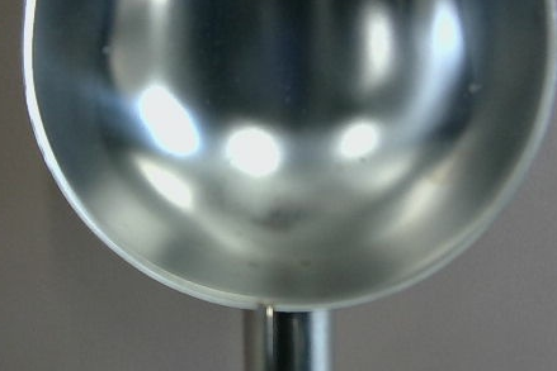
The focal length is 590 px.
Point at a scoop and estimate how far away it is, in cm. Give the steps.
Position in the image: (289, 38)
Edges: (38, 139), (539, 139)
Size in the image = 539 - 38 = 501 px
Real size ~ 10.4 cm
Depth = focal length * real size / size in the image = 590 * 10.4 / 501 = 12.2 cm
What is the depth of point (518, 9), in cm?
13.0
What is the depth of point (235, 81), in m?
0.127
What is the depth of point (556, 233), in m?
0.229
